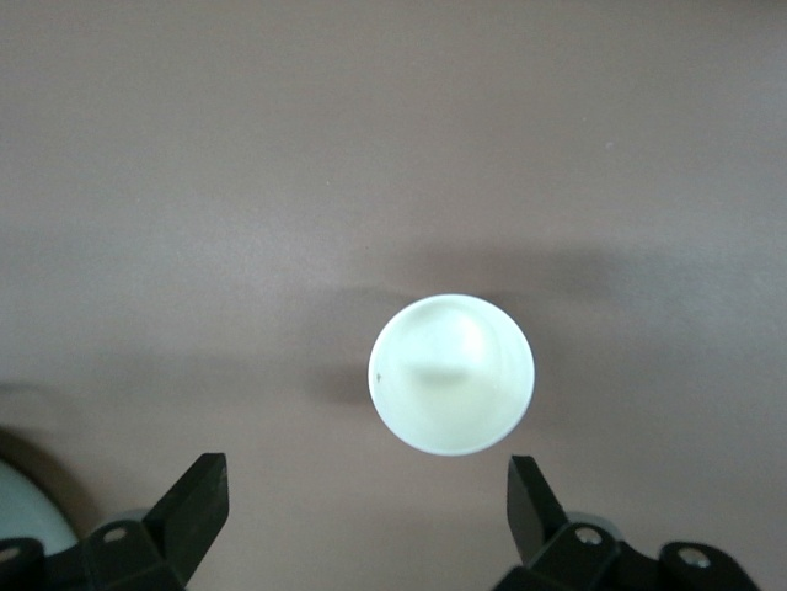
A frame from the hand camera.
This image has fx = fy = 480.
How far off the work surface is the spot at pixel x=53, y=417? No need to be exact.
0 cm
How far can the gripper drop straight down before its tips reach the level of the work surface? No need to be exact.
14 cm
